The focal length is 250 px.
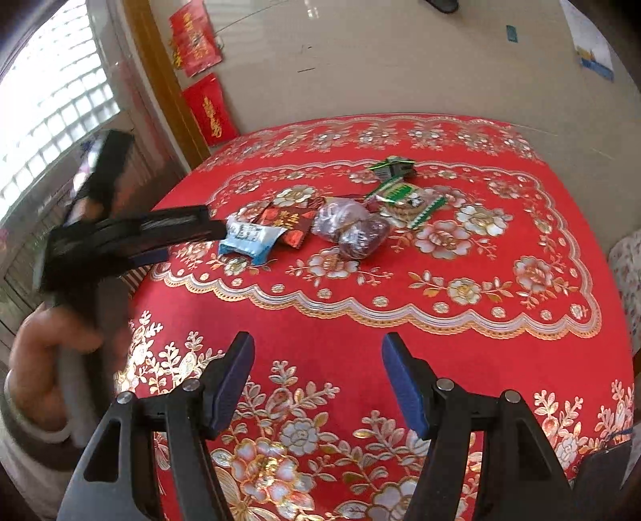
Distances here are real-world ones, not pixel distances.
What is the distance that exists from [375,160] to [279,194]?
16.1 cm

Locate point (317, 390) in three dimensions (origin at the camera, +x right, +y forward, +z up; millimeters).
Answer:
(0, 162, -85)

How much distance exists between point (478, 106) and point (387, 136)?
1.012 ft

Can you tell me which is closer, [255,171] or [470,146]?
[470,146]

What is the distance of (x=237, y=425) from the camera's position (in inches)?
6.04

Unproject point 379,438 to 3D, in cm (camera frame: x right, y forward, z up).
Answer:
(4.0, 12.9, -10.8)

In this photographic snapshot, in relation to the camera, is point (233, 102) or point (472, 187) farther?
point (233, 102)

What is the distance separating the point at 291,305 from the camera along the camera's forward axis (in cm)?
21.7

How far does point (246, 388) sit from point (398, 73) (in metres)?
0.686

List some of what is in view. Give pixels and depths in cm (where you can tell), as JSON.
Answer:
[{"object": "beige wall", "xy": [361, 60], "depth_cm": 44.2}, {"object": "clear bag", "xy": [353, 229]}, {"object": "blue-and-white packet", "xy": [250, 239], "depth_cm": 25.8}, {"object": "red flowered tablecloth", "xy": [461, 321], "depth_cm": 16.6}, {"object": "green-and-white packet", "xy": [405, 200], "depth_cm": 24.0}]

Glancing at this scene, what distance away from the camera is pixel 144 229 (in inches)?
4.73

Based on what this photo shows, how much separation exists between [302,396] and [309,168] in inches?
13.54

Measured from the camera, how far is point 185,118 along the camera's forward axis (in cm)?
66.1

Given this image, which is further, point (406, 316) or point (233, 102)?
point (233, 102)

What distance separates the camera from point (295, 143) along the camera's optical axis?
0.492 metres

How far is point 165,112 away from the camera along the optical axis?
592 millimetres

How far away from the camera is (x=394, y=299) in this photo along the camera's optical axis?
196 mm

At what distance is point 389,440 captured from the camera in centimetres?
12.7
